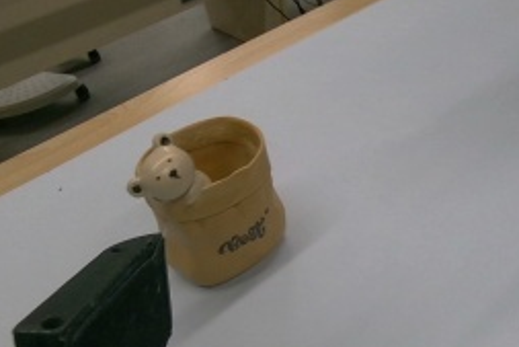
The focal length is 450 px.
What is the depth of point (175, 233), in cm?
25.6
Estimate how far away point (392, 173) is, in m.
0.34
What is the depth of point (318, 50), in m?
0.50
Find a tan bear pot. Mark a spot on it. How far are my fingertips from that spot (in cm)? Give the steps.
Where the fingertips would meet: pixel (342, 254), depth ≈ 11.2 cm
Tan bear pot: pixel (220, 222), depth ≈ 25.4 cm
Ahead = object depth − fingertip depth = 25.4 − 11.2 = 14.2 cm
Right of the fingertips ≈ -5.6 cm
Down from the fingertips ≈ -1.0 cm
Distance = √(ahead² + right² + down²) = √(14.2² + (-5.6)² + (-1.0)²) = 15.3 cm
